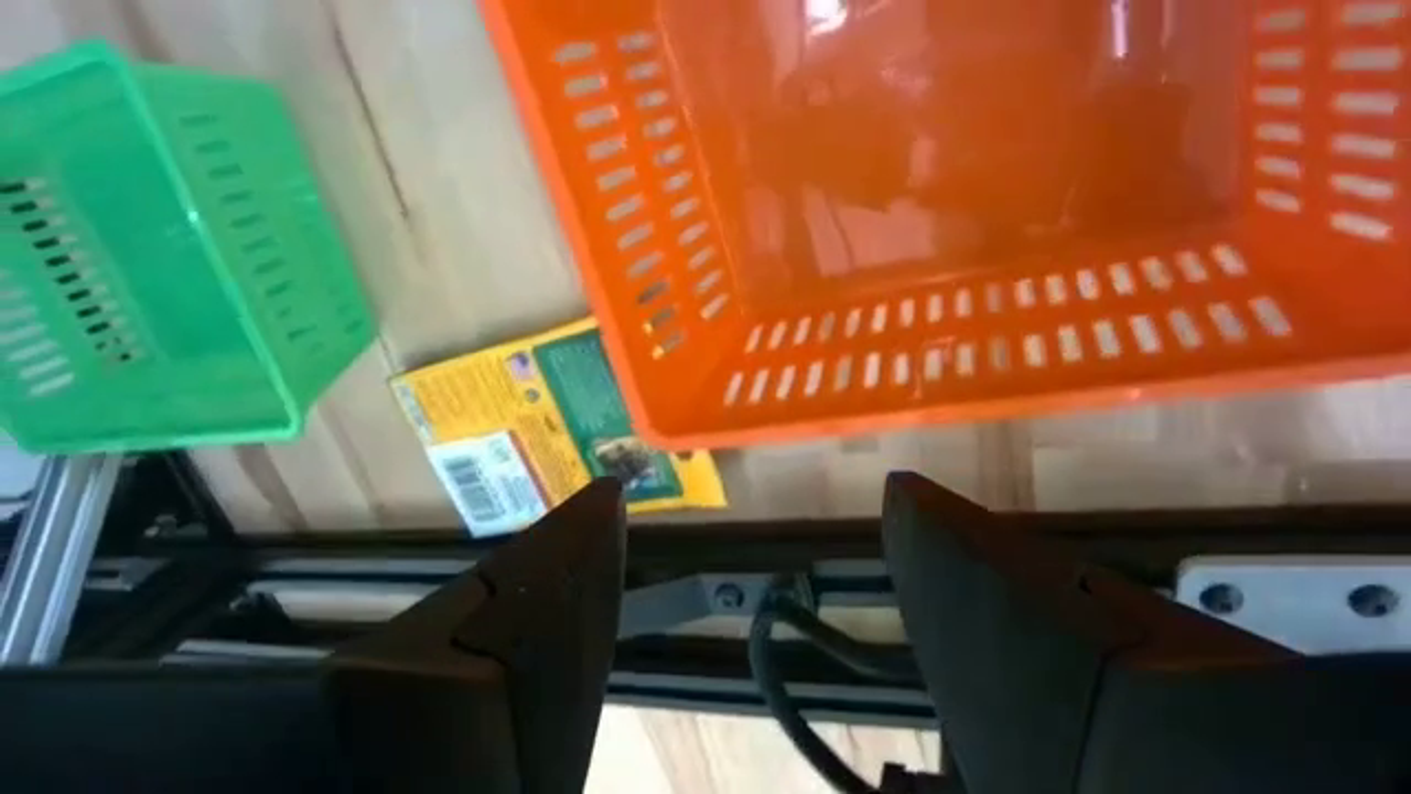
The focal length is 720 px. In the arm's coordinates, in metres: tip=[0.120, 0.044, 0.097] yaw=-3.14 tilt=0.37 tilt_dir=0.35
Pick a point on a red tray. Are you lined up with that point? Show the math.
Red tray: pixel (993, 199)
Where the gripper would land: (872, 297)
Error right in the image ~ 0.026 m
Error up in the image ~ 0.027 m
Image right, in the arm's axes = (cos(yaw), sin(yaw)) = (cos(-3.14), sin(-3.14)) = (-1.000, -0.002)
Image up, in the arm's axes = (-sin(yaw), cos(yaw)) = (0.002, -1.000)
Move = error right * image right + error up * image up = 0.026 * (-1.000, -0.002) + 0.027 * (0.002, -1.000) = (-0.026, -0.027) m
Target = tip + move = (0.120, 0.044) + (-0.026, -0.027) = (0.094, 0.017) m
Length of the move = sqrt((-0.026)**2 + (-0.027)**2) = 0.037 m
Lined up (within 0.02 m)? 0.037 >= 0.02, so no
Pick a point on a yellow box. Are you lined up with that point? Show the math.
Yellow box: pixel (550, 420)
Where the gripper would land: (872, 297)
Error right in the image ~ -0.102 m
Error up in the image ~ -0.056 m
Image right, in the arm's axes = (cos(yaw), sin(yaw)) = (cos(-3.14), sin(-3.14)) = (-1.000, -0.002)
Image up, in the arm's axes = (-sin(yaw), cos(yaw)) = (0.002, -1.000)
Move = error right * image right + error up * image up = -0.102 * (-1.000, -0.002) + (-0.056) * (0.002, -1.000) = (0.102, 0.056) m
Target = tip + move = (0.120, 0.044) + (0.102, 0.056) = (0.222, 0.100) m
Length of the move = sqrt(0.102**2 + 0.056**2) = 0.116 m
Lined up (within 0.02 m)? 0.116 >= 0.02, so no
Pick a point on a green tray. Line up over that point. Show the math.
Green tray: pixel (153, 243)
Where the gripper would land: (872, 297)
Error right in the image ~ -0.275 m
Error up in the image ~ -0.012 m, ignoring height (the point only appears above the landing spot because of the viewpoint)
Image right, in the arm's axes = (cos(yaw), sin(yaw)) = (cos(-3.14), sin(-3.14)) = (-1.000, -0.002)
Image up, in the arm's axes = (-sin(yaw), cos(yaw)) = (0.002, -1.000)
Move = error right * image right + error up * image up = -0.275 * (-1.000, -0.002) + (-0.012) * (0.002, -1.000) = (0.275, 0.013) m
Target = tip + move = (0.120, 0.044) + (0.275, 0.013) = (0.395, 0.057) m
Length of the move = sqrt(0.275**2 + 0.013**2) = 0.275 m
Lined up before moving (within 0.02 m)? 0.275 >= 0.02, so no
